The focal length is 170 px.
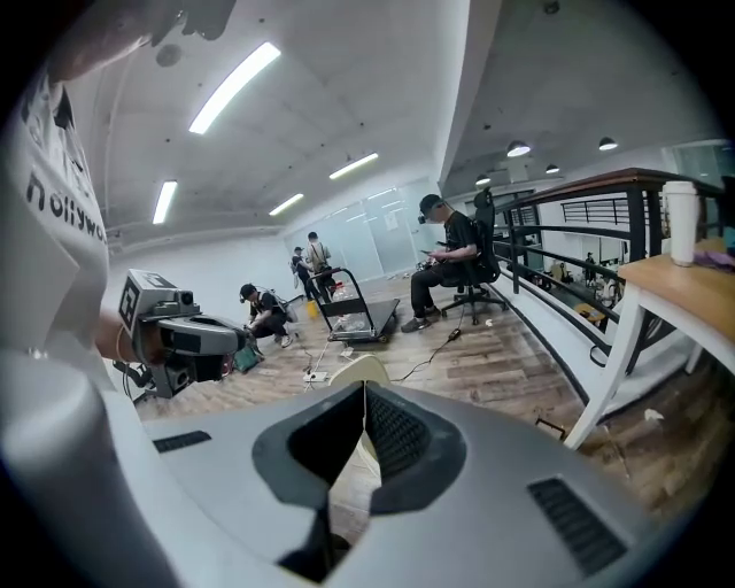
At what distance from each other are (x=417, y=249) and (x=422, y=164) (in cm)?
231.5

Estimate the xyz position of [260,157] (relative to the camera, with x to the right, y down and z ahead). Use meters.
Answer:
(-2.374, -3.096, 2.906)

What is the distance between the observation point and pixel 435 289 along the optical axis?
8.648 feet

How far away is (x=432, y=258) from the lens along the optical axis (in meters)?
1.66

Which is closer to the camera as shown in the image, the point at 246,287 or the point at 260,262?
the point at 246,287

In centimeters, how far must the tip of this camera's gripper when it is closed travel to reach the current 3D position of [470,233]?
155.3

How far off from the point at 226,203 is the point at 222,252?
1480mm

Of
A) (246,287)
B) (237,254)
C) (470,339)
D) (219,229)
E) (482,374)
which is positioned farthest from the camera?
(237,254)

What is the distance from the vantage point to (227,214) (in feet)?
12.11

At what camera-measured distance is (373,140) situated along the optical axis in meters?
3.54

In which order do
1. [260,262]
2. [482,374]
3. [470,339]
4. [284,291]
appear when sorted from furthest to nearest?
1. [284,291]
2. [260,262]
3. [470,339]
4. [482,374]

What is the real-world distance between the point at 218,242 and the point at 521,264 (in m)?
6.35

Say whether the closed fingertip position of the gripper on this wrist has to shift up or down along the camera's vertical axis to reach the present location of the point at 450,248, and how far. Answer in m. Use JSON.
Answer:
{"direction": "up", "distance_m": 0.502}

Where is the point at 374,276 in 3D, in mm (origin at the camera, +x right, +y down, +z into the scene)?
(261, -630, 5367)

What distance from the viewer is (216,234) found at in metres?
3.90

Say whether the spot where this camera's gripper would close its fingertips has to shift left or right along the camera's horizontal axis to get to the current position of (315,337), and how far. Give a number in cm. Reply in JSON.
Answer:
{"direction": "left", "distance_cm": 72.9}

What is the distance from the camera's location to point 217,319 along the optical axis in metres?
0.18

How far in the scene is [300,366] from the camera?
1736mm

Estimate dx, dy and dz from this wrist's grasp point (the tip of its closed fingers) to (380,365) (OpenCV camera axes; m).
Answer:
(0.050, 0.160, 0.404)

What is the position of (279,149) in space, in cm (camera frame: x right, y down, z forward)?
(-193.0, -326.2, 294.5)

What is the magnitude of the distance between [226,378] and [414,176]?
5739 millimetres

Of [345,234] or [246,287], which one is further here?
[345,234]

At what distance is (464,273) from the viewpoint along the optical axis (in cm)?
140.9

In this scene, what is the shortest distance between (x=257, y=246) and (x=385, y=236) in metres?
4.16

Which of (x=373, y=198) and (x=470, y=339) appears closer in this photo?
(x=470, y=339)

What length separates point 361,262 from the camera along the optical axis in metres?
5.34

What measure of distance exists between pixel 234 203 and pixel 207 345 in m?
6.27
